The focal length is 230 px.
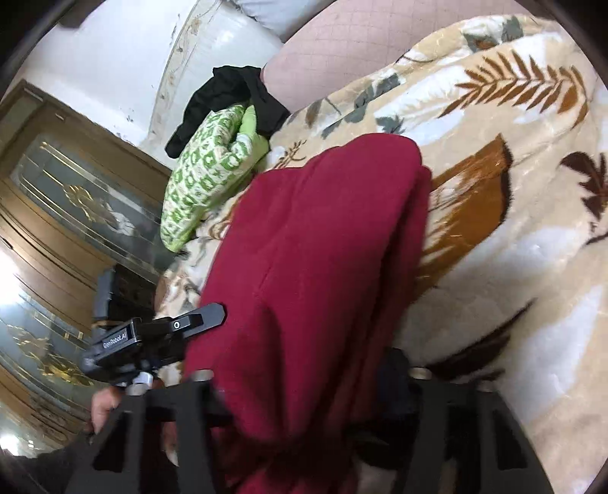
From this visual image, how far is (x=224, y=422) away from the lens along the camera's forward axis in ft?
0.214

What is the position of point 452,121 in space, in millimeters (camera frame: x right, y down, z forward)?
(119, -121, 135)

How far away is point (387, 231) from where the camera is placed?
3.67 inches

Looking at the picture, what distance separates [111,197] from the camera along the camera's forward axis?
854 millimetres

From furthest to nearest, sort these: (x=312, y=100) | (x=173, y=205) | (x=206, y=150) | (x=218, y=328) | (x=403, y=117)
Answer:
(x=173, y=205) → (x=206, y=150) → (x=312, y=100) → (x=403, y=117) → (x=218, y=328)

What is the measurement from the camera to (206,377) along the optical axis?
7.5 cm

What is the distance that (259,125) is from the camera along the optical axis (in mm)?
444

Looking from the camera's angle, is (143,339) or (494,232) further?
(143,339)

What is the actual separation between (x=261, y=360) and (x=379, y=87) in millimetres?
373

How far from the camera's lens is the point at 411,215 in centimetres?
11.0

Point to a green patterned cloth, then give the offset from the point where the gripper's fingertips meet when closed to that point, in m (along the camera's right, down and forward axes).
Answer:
(205, 171), offset (-0.219, -0.250, 0.318)

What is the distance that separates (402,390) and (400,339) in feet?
0.117

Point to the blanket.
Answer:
[513, 228]

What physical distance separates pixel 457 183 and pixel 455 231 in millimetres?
36

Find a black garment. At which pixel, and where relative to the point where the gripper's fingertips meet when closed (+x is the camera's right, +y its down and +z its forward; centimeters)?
(228, 99), offset (-19.5, -46.4, 32.3)

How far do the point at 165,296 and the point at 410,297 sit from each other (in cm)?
76.7

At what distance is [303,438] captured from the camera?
0.237 feet

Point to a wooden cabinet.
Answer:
(57, 213)

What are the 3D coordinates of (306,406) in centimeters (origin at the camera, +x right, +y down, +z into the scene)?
(0.0, 4.8, 7.3)

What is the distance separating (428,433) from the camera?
0.045 metres

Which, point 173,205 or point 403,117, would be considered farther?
point 173,205
